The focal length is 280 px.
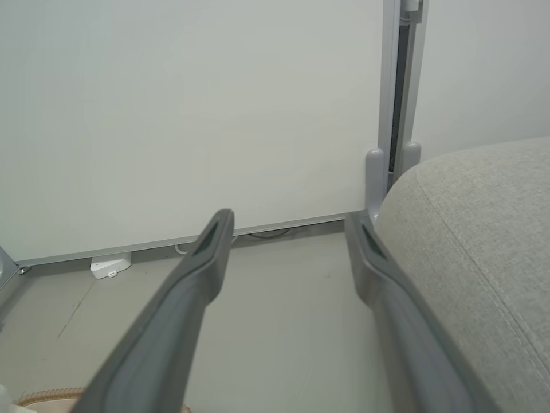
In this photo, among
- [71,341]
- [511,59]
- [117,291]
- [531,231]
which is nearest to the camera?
[531,231]

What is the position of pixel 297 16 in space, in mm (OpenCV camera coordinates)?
(37, -312, 452)

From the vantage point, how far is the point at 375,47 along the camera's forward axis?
48.0cm

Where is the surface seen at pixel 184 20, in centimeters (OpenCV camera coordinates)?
(-14.7, -30.0, 45.1)

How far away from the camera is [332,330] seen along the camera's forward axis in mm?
533

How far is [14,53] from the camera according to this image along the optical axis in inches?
18.46

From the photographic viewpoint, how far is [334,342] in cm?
51.3

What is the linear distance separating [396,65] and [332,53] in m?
0.126

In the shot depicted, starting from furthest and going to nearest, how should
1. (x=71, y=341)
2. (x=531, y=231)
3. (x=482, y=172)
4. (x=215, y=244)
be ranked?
(x=71, y=341) > (x=482, y=172) > (x=531, y=231) > (x=215, y=244)

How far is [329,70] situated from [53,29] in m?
0.462

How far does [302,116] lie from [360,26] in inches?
7.11

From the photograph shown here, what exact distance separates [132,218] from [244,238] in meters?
0.285

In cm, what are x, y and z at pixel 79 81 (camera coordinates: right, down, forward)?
(-34.4, -21.9, 49.9)

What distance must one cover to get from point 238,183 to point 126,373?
582 millimetres

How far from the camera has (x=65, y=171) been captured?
0.598m

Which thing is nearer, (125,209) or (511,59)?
(511,59)

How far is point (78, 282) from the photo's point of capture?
0.755 m

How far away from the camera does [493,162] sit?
0.935ft

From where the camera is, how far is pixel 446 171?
304 mm

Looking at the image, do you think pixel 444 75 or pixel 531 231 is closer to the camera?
pixel 531 231

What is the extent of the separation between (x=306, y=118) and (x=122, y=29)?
34.4 centimetres

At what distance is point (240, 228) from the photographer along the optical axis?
702 mm

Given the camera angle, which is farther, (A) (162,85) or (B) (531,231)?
(A) (162,85)
